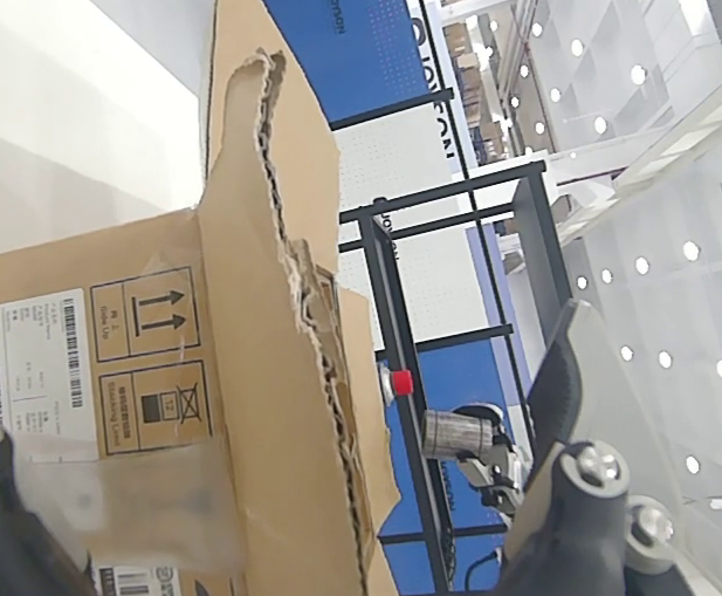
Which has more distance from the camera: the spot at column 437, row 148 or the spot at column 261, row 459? The spot at column 437, row 148.
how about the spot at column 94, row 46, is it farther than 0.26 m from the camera Yes.
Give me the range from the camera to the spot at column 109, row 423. 0.213 m.
